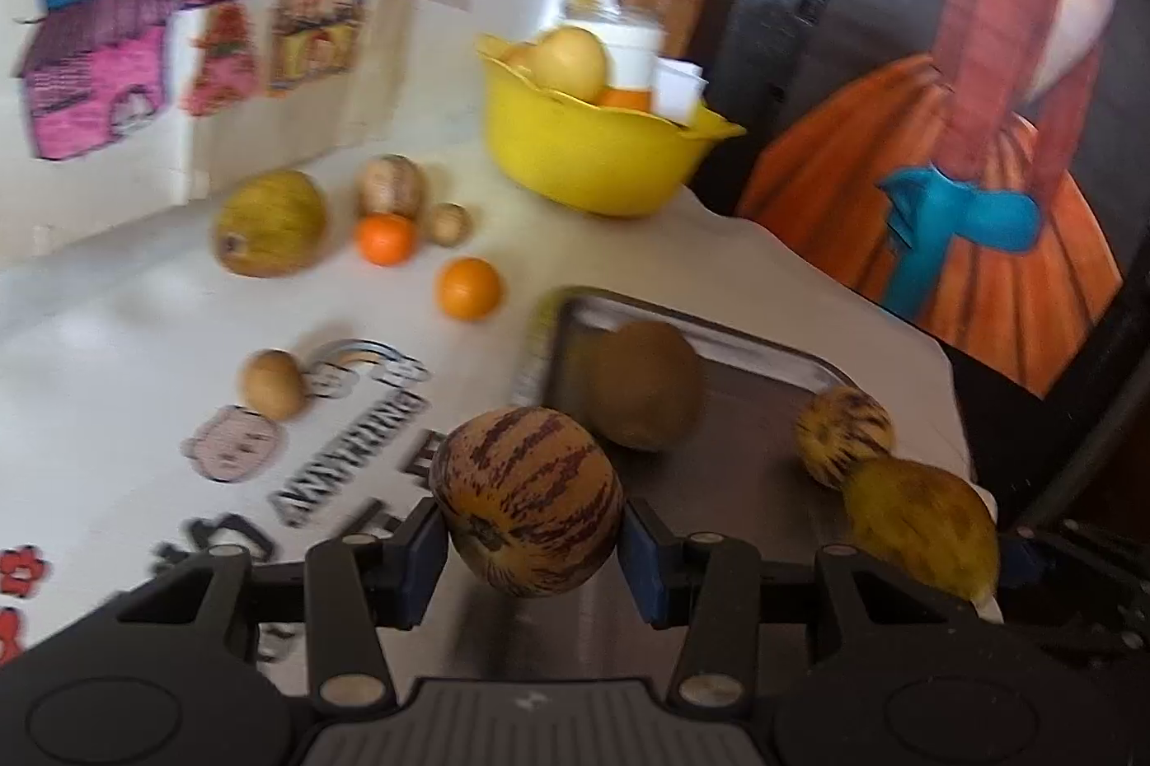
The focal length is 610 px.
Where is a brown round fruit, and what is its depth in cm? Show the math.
Location: (647, 379)
Endpoints: (645, 320), (645, 450)
Size in the image = 450 − 320 = 130 px
Real size ≈ 5.9 cm
Depth = focal length × real size / size in the image = 610 × 5.9 / 130 = 27.7 cm
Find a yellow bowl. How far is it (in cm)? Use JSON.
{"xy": [601, 160], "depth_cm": 41.6}
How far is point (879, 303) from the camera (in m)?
0.776
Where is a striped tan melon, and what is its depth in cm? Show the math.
Location: (528, 491)
Endpoints: (496, 410), (567, 591)
Size in the image = √((567 − 496)² + (591 − 410)²) = 194 px
Real size ≈ 4.7 cm
Depth = focal length × real size / size in the image = 610 × 4.7 / 194 = 14.8 cm
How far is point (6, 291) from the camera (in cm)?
20.0
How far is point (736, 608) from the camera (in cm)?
7.9
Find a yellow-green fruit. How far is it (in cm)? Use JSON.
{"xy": [912, 516], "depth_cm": 17.2}
